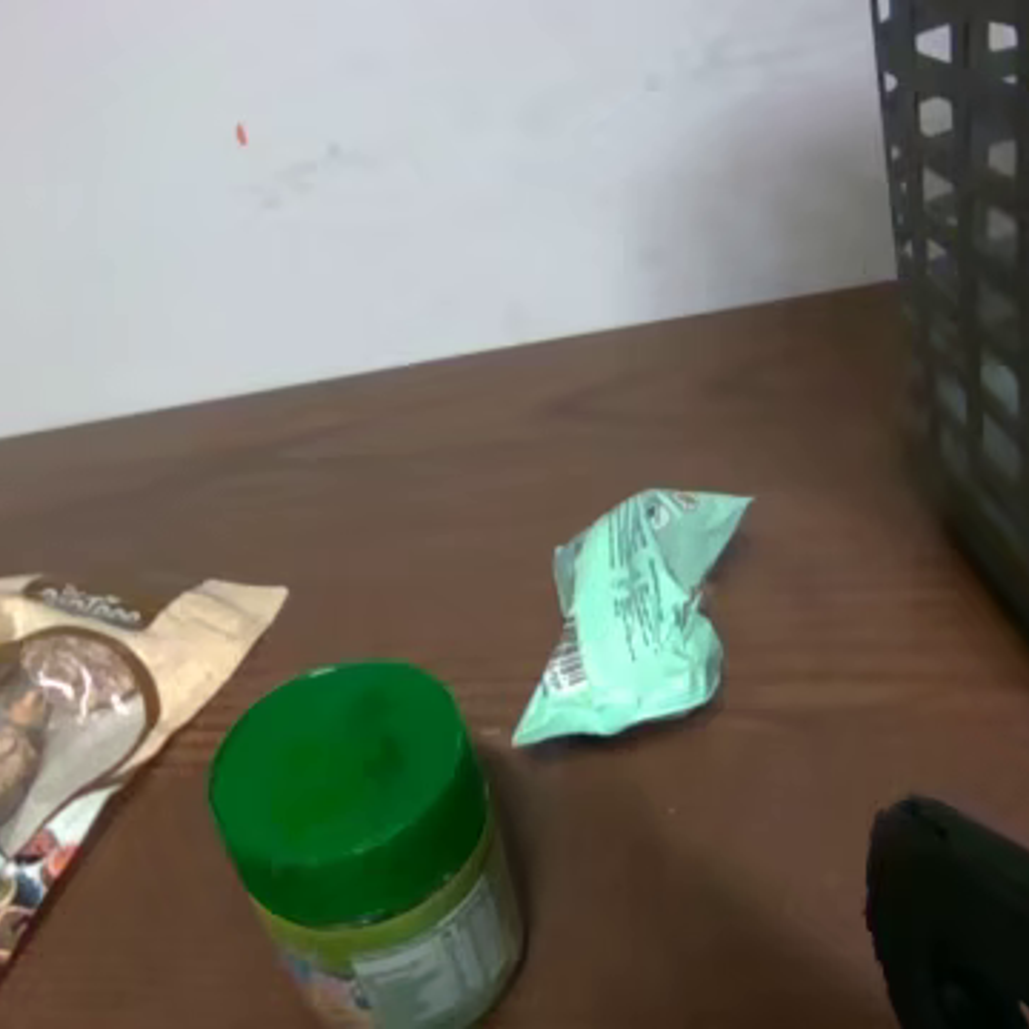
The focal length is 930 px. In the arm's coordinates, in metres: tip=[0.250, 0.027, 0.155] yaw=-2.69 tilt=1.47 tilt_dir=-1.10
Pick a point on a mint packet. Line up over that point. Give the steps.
Mint packet: pixel (633, 661)
Where the gripper would land: below the image
Offset right in the image ≈ 0.042 m
Offset up in the image ≈ 0.162 m
Image right, in the arm's axes = (cos(yaw), sin(yaw)) = (cos(-2.69), sin(-2.69)) = (-0.900, -0.436)
Image up, in the arm's axes = (-sin(yaw), cos(yaw)) = (0.436, -0.900)
Move = offset right × image right + offset up × image up = 0.042 × (-0.900, -0.436) + 0.162 × (0.436, -0.900) = (0.033, -0.164) m
Target = tip + move = (0.250, 0.027) + (0.033, -0.164) = (0.283, -0.137) m
Distance to move = √(0.033² + (-0.164)²) = 0.167 m
Lined up before moving (within 0.02 m)? 0.167 ≥ 0.02, so no
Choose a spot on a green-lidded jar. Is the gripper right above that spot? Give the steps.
Green-lidded jar: pixel (355, 816)
Where the gripper would land: below the image
Offset right in the image ≈ -0.033 m
Offset up in the image ≈ 0.081 m
Image right, in the arm's axes = (cos(yaw), sin(yaw)) = (cos(-2.69), sin(-2.69)) = (-0.900, -0.436)
Image up, in the arm's axes = (-sin(yaw), cos(yaw)) = (0.436, -0.900)
Move = offset right × image right + offset up × image up = -0.033 × (-0.900, -0.436) + 0.081 × (0.436, -0.900) = (0.065, -0.059) m
Target = tip + move = (0.250, 0.027) + (0.065, -0.059) = (0.315, -0.032) m
Distance to move = √(0.065² + (-0.059)²) = 0.088 m
Lined up (within 0.02 m)? 0.088 ≥ 0.02, so no
